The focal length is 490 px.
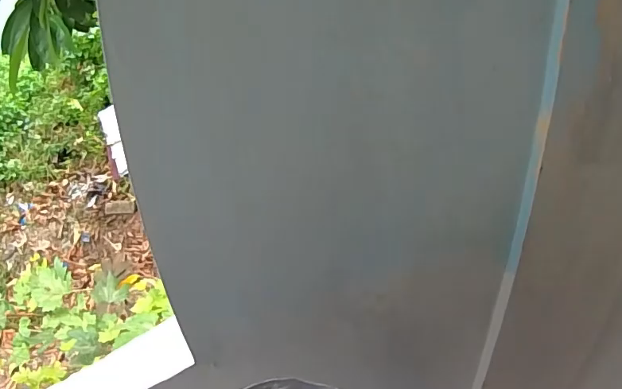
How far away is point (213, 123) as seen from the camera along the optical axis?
42.0cm

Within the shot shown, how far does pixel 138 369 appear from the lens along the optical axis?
0.68 m

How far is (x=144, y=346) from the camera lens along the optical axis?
72.1 cm

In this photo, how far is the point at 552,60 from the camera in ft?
1.40

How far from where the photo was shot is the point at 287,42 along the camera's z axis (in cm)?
38.8

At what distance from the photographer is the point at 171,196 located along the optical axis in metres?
0.46

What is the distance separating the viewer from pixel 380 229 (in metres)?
0.53

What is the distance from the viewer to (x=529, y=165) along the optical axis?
1.661 feet

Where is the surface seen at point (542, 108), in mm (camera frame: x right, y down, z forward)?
(239, -87, 463)

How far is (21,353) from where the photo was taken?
3.658 feet

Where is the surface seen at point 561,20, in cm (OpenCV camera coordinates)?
(23.7, -16.5, 40.2)
